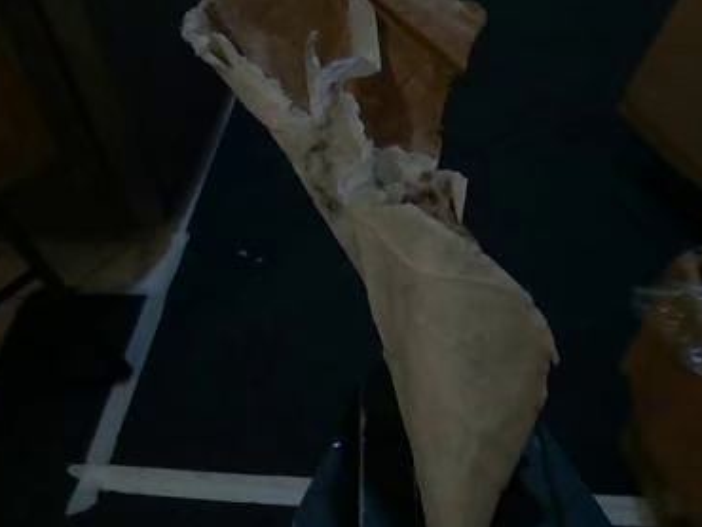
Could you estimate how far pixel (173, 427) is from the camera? 972 millimetres
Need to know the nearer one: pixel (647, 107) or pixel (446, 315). pixel (446, 315)
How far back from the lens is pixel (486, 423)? 69 millimetres
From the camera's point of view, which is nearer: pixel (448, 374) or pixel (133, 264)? pixel (448, 374)
